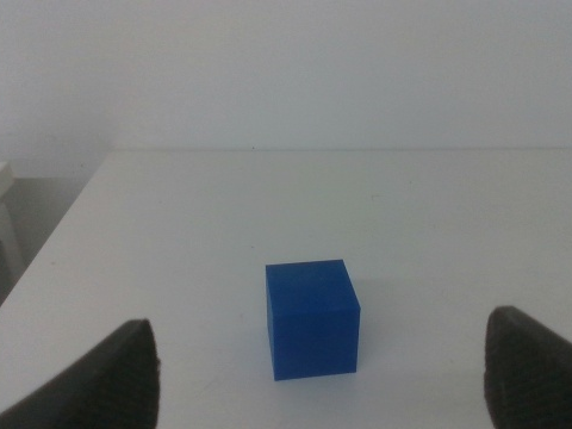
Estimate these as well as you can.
Q: Depth to the spot at 50,186, please.
A: around 67.0 cm
Q: I want to know how far the spot at 134,116 is from the spot at 567,327.
A: around 48.7 cm
Q: Estimate the camera's range to the spot at 56,395.
A: around 8.7 cm
Q: Need the closer of the spot at 342,112 and the spot at 420,381 to the camera.
A: the spot at 420,381
